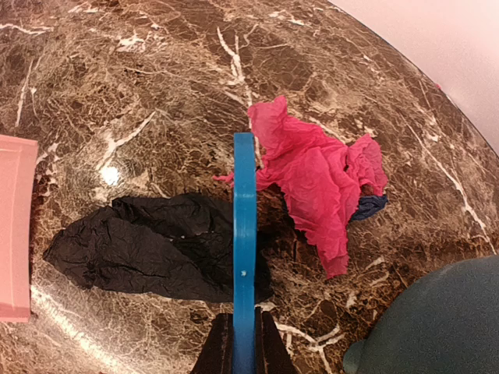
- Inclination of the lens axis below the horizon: 71 degrees
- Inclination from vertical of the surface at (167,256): 76 degrees
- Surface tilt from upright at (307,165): 52 degrees
